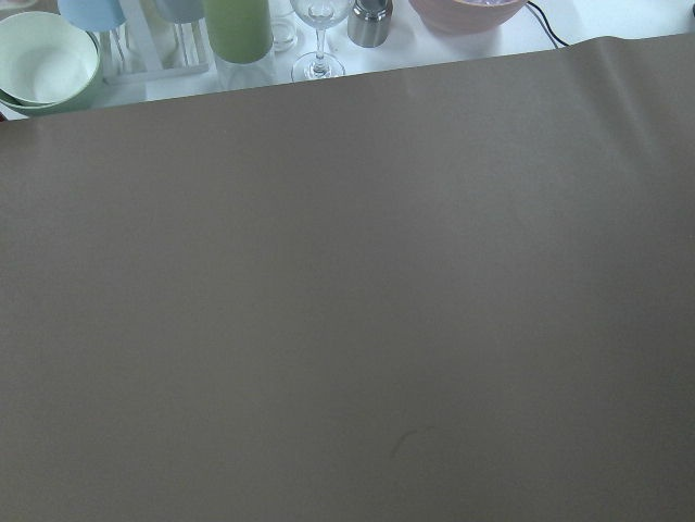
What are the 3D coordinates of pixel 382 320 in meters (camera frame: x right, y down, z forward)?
(0.032, 0.052, 0.465)

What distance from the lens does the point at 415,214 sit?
0.50 meters

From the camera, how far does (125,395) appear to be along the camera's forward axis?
1.399 feet

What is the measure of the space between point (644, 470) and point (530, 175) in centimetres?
29.4

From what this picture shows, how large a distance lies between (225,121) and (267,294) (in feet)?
0.63

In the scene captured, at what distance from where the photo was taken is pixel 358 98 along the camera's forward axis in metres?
0.54

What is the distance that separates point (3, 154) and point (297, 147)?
0.935ft

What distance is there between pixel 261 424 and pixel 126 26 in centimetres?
48.8

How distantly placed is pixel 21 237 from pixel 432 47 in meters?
0.55

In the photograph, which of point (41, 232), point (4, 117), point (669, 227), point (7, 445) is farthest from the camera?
point (4, 117)

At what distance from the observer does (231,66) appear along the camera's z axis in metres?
0.57

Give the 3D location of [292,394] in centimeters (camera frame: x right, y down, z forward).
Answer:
(-4.8, 11.2, 43.7)

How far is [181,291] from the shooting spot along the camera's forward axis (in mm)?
459

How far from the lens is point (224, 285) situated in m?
0.46

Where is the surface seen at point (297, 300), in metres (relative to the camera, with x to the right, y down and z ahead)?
(-0.047, 0.034, 0.465)

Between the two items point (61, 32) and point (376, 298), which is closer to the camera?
point (376, 298)

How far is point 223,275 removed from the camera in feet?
1.53

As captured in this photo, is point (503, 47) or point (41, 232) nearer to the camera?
point (41, 232)

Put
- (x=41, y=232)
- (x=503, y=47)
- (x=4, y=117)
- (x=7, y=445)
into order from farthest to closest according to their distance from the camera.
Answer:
(x=503, y=47) → (x=4, y=117) → (x=41, y=232) → (x=7, y=445)

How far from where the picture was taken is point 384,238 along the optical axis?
0.49 meters

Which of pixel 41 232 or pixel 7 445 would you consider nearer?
pixel 7 445

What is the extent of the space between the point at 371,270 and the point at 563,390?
0.670ft

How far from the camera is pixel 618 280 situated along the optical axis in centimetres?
49.6
